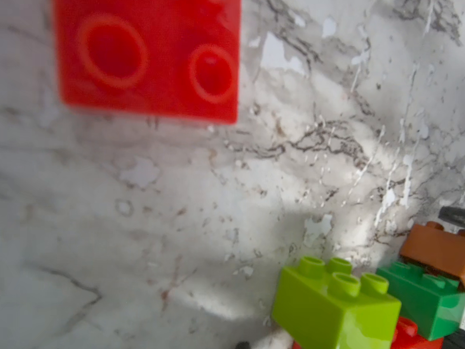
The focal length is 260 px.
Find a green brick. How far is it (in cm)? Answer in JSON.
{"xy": [336, 312], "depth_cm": 7.6}
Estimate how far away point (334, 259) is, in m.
0.105
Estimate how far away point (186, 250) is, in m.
0.079
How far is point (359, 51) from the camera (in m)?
0.102
